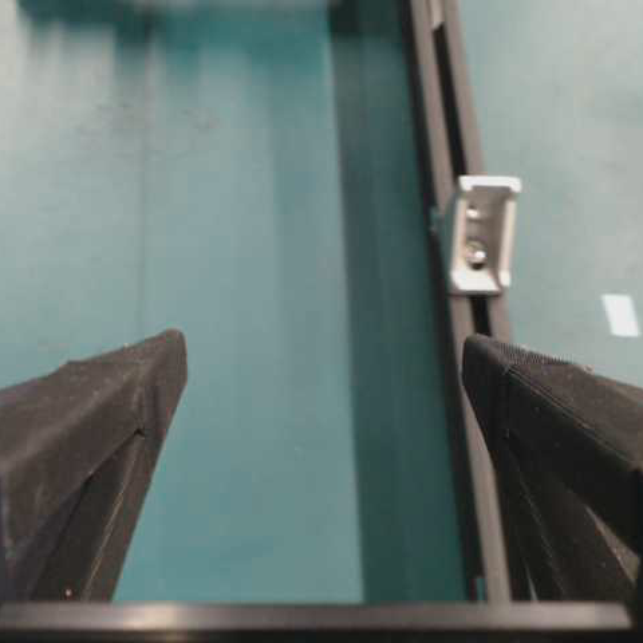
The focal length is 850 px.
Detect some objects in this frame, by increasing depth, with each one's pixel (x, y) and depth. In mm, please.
1. silver metal bracket: [477, 229], 283 mm
2. dark metal rail: [450, 138], 318 mm
3. white rectangular sticker: [620, 311], 324 mm

